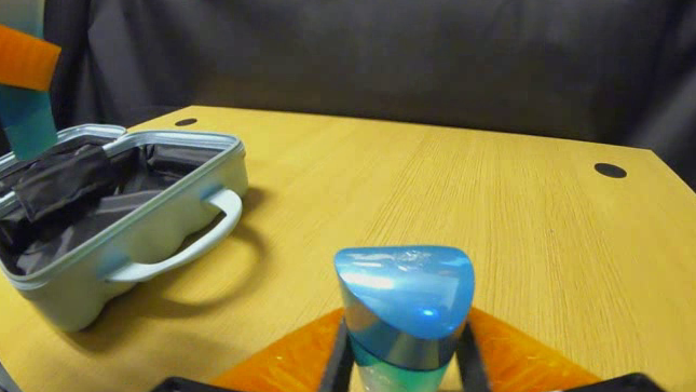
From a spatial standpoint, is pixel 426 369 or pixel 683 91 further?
pixel 683 91

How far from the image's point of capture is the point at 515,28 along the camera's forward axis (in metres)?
0.516

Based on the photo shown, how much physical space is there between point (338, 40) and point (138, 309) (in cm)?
63.7

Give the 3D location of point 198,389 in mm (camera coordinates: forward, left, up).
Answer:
(81, 47, -66)

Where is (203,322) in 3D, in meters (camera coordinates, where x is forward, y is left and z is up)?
(0.264, 0.128, -0.125)

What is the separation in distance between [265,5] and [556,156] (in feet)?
2.290

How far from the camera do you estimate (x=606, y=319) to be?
22.2cm

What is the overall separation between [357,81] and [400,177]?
314 millimetres

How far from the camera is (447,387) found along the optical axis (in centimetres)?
20.0

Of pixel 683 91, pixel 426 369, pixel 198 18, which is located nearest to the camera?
pixel 426 369

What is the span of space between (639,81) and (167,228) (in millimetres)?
820

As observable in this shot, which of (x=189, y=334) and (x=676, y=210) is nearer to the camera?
(x=189, y=334)

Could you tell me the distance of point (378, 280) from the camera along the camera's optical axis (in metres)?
0.104

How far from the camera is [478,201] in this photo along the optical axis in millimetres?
417

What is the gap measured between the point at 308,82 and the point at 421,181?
40.7 cm

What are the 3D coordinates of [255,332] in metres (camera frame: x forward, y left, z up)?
(0.257, 0.079, -0.127)

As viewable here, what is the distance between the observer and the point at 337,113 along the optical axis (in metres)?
0.737

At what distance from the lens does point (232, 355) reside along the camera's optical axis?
9.20 inches

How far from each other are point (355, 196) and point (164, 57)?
0.776 metres

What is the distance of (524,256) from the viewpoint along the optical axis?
12.44 inches

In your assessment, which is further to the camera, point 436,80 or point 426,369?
point 436,80

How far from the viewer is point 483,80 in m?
0.593

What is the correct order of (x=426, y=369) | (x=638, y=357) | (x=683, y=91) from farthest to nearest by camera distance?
(x=683, y=91) → (x=638, y=357) → (x=426, y=369)
